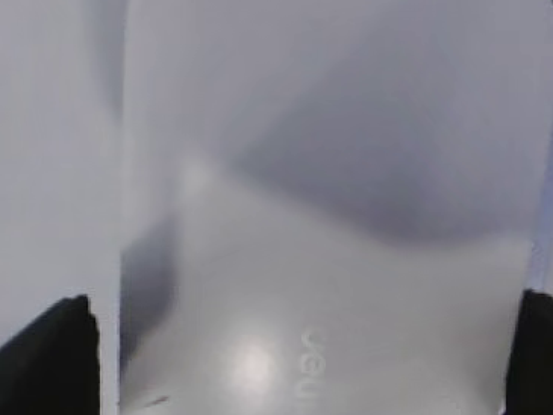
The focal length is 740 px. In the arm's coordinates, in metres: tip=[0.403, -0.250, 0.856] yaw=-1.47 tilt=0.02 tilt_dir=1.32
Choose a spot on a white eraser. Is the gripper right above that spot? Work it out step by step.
White eraser: pixel (332, 229)
Spot straight below the gripper: (298, 341)
Error right in the picture: about 0.005 m
Error up in the picture: about 0.021 m
Picture right, in the arm's axes = (cos(yaw), sin(yaw)) = (cos(-1.47), sin(-1.47)) = (0.101, -0.995)
Picture up, in the arm's axes = (-sin(yaw), cos(yaw)) = (0.995, 0.101)
Move = error right * picture right + error up * picture up = 0.005 * (0.101, -0.995) + 0.021 * (0.995, 0.101) = (0.021, -0.003) m
New position = tip + move = (0.403, -0.250) + (0.021, -0.003) = (0.424, -0.253) m
Length of the move = sqrt(0.021^2 + (-0.003)^2) = 0.021 m
Lined up (within 0.02 m)? 0.021 >= 0.02, so no
